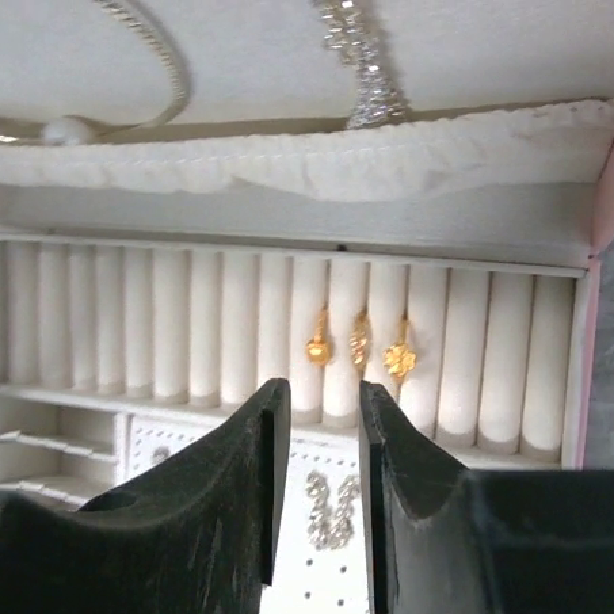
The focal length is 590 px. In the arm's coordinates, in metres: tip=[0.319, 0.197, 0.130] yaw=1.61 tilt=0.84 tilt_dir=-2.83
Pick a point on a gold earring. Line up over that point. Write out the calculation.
Gold earring: pixel (317, 351)
Going straight down, the gripper lands at: (376, 367)
Error right in the picture: about -0.020 m
Error up in the picture: about 0.006 m
Picture right, in the arm's axes = (cos(yaw), sin(yaw)) = (cos(1.61), sin(1.61)) = (-0.039, 0.999)
Picture up, in the arm's axes = (-sin(yaw), cos(yaw)) = (-0.999, -0.039)
Move = error right * picture right + error up * picture up = -0.020 * (-0.039, 0.999) + 0.006 * (-0.999, -0.039) = (-0.005, -0.020) m
New position = tip + move = (0.319, 0.197) + (-0.005, -0.020) = (0.314, 0.177) m
Distance to move = sqrt((-0.005)^2 + (-0.020)^2) = 0.021 m
Lined up before the move (within 0.02 m)? 0.021 >= 0.02, so no
